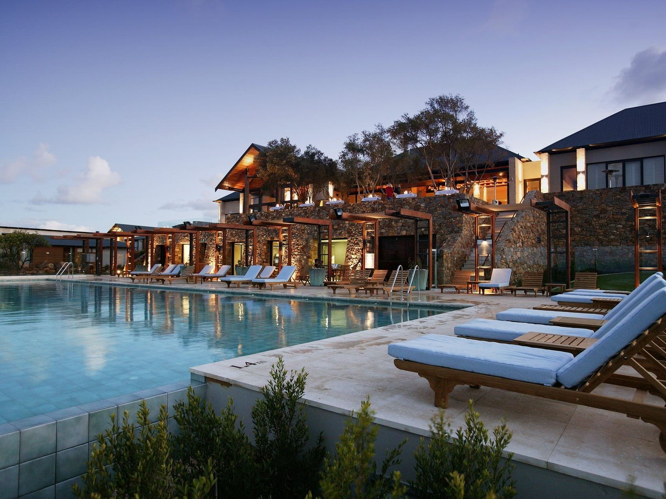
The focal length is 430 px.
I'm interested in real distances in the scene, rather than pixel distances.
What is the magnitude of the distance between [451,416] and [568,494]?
0.79 metres

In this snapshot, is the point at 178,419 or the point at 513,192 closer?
the point at 178,419

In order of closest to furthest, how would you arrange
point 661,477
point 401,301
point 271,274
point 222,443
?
point 661,477
point 222,443
point 401,301
point 271,274

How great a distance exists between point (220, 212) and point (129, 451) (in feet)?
120

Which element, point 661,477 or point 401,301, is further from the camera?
point 401,301

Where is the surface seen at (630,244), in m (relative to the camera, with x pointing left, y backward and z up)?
(-12.55, -17.95, 0.20)

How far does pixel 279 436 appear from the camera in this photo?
2.65 meters

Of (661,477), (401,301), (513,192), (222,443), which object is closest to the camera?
(661,477)

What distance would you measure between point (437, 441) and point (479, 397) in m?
1.29

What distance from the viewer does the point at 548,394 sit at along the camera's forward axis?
248 cm

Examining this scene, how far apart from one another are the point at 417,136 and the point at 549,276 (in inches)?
483

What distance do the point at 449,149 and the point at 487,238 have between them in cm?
611

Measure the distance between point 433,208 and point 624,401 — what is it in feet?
58.8

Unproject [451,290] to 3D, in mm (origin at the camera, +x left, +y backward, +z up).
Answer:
(-4421, -15914, -1522)

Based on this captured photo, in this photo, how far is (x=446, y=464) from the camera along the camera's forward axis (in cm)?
200

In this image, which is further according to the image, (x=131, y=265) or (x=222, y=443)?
(x=131, y=265)

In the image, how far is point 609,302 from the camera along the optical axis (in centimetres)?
617

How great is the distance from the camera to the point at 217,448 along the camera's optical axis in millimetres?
2461

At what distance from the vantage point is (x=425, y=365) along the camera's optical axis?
2850mm

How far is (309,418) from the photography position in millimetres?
2893

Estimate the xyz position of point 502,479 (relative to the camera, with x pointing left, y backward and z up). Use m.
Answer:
(-0.85, -2.13, -1.15)

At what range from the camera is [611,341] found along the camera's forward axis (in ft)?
7.62

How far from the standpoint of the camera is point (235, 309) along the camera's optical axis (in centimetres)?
1068
